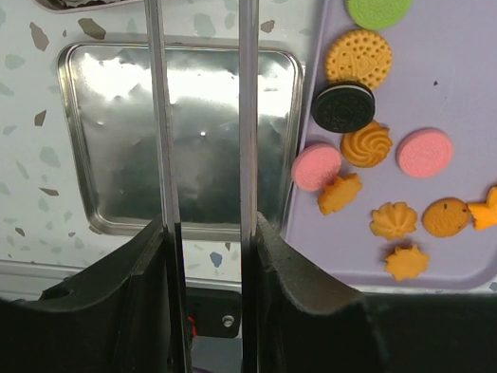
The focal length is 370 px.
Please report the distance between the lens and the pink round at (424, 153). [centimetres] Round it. 31 cm
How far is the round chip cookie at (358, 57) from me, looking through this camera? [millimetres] 266 mm
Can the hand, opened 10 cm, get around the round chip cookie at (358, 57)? yes
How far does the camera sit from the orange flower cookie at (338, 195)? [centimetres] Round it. 31 cm
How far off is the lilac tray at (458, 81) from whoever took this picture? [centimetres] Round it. 28 cm
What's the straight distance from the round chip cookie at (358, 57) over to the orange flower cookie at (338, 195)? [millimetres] 114 mm
